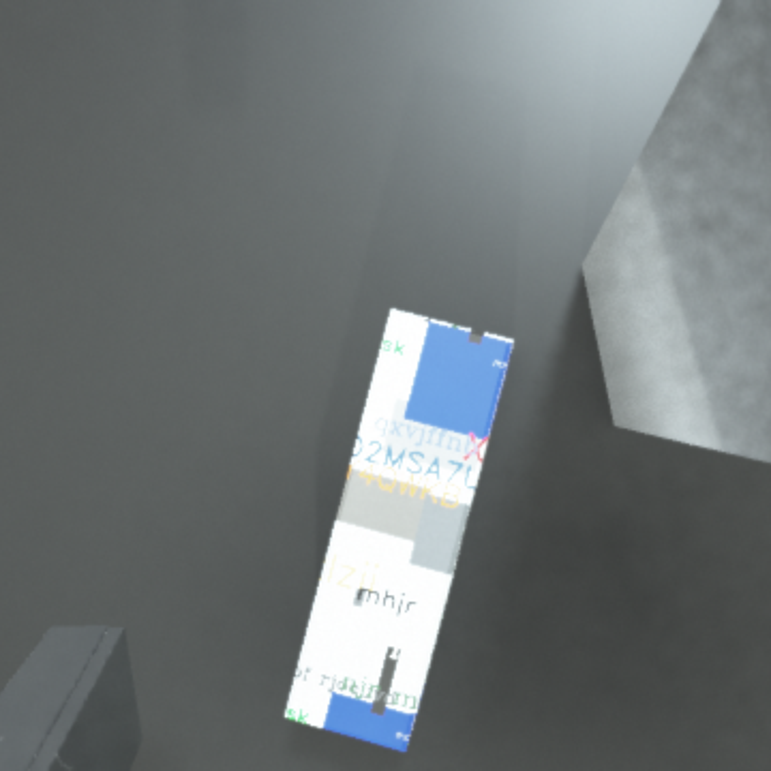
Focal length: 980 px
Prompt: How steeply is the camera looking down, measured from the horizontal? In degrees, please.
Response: 83

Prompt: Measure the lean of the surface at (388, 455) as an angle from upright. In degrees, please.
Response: 90

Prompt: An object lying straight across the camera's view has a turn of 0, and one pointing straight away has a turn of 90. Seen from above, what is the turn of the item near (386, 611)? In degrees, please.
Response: 75

